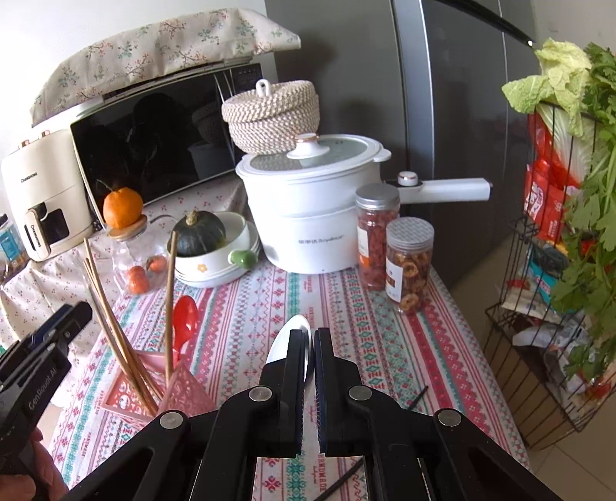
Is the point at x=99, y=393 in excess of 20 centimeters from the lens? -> yes
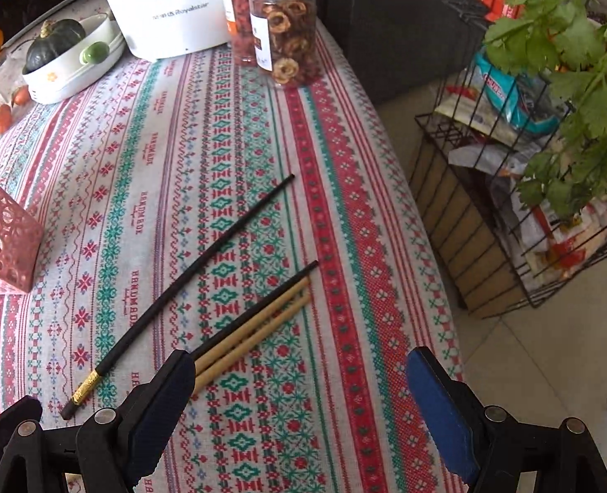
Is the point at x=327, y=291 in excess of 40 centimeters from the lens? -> no
